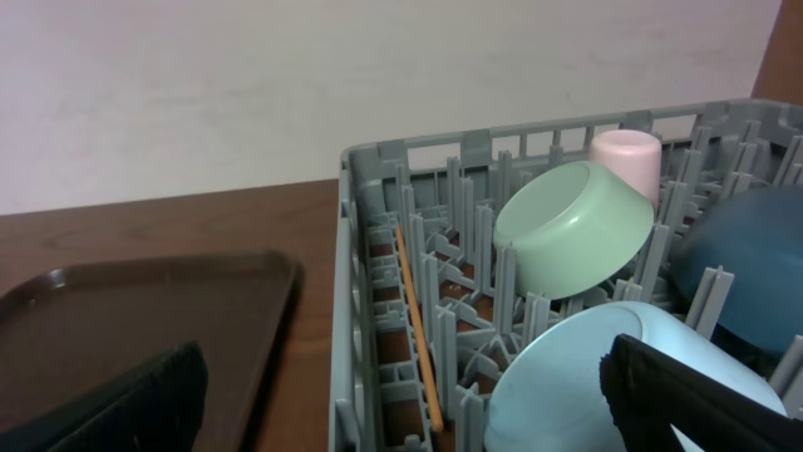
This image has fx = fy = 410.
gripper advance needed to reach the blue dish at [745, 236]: 151 mm
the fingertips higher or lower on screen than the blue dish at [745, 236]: Lower
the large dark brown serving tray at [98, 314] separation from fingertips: 439 mm
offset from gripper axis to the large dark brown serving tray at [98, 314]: Left by 305 mm and down by 181 mm
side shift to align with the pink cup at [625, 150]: Right by 195 mm
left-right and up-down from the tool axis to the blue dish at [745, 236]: Right by 212 mm and down by 38 mm
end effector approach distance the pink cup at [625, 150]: 276 mm
